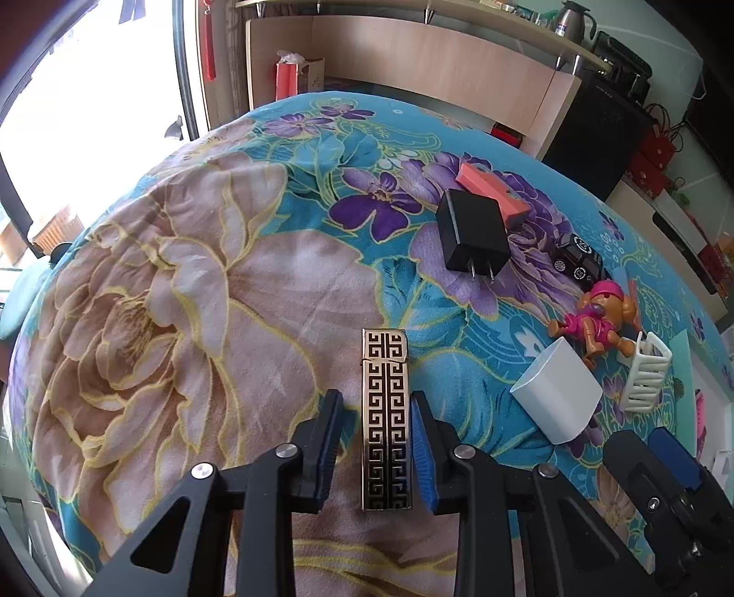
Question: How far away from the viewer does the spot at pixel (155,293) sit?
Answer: Maybe 126 mm.

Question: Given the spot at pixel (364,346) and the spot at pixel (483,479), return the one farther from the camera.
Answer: The more distant is the spot at pixel (364,346).

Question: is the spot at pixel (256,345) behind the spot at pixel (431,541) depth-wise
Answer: Yes

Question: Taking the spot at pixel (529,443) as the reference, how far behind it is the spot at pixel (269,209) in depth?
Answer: Roughly 45 mm.

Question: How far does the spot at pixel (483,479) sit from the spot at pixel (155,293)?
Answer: Roughly 177 mm in a straight line.

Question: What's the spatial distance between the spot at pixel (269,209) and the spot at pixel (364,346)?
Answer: Around 113 mm.

